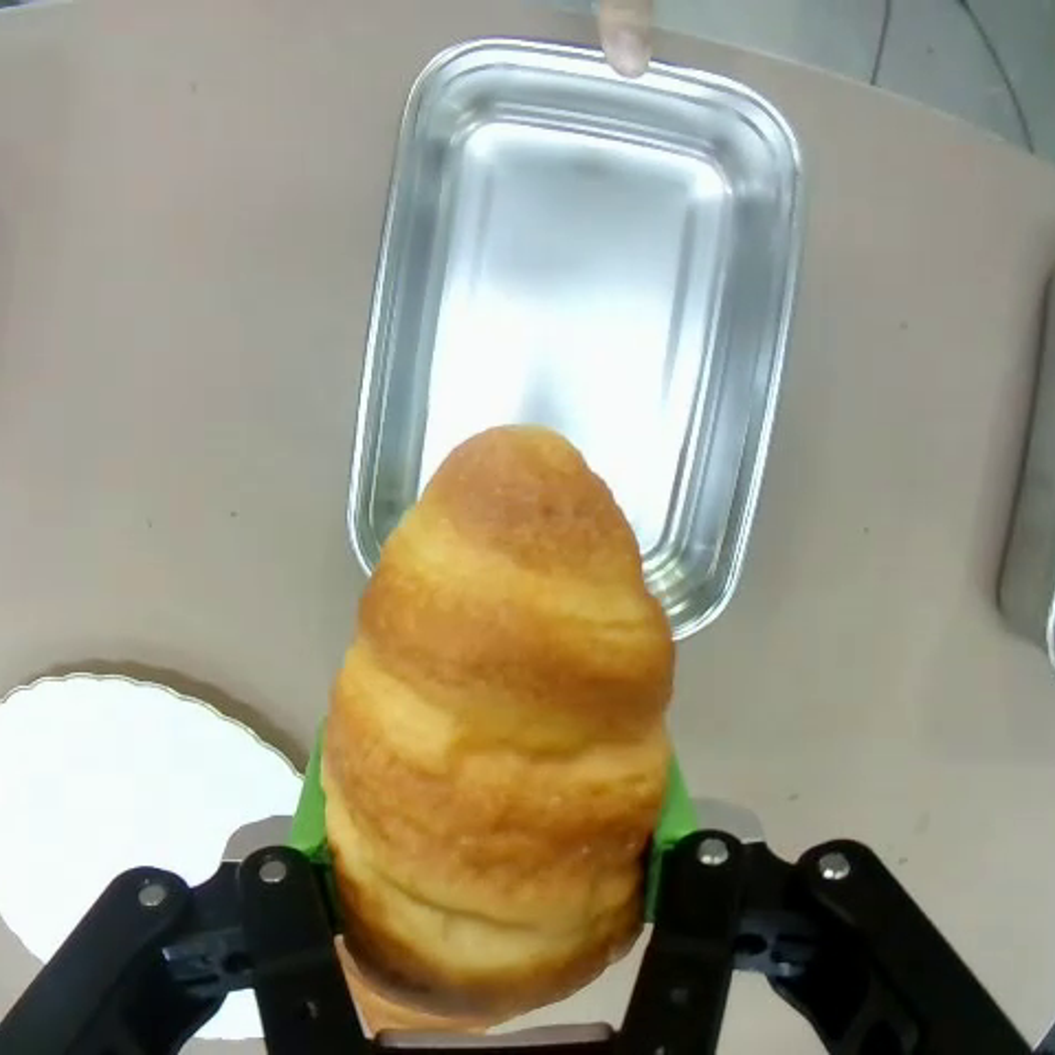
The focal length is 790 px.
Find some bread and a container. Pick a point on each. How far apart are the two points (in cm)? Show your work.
Bread: pixel (502, 726), depth ≈ 9.9 cm
Container: pixel (572, 330), depth ≈ 28.2 cm
Gap in the image plane ≈ 10.9 cm
Depth gap = 28.2 - 9.9 = 18.3 cm
Distance = √(gap in the image plane² + depth gap²) = √(10.9² + 18.3²) = 21.3 cm
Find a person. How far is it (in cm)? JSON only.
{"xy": [625, 31], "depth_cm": 19.7}
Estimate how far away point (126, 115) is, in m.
0.272
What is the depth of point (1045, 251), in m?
0.255
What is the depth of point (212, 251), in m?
0.285
